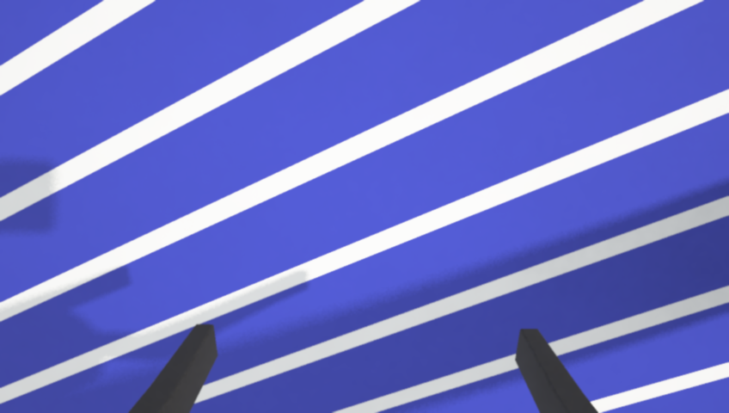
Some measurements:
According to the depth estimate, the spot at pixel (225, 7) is 20 cm from the camera.
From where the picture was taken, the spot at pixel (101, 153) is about 24 cm away.
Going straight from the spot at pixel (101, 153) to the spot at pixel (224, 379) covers 17 cm.
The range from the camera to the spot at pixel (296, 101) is 22 cm.
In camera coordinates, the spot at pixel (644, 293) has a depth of 25 cm.
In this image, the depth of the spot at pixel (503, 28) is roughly 20 cm.
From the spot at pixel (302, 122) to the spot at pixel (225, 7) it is 6 cm.
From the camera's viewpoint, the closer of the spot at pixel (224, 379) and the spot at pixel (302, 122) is the spot at pixel (302, 122).
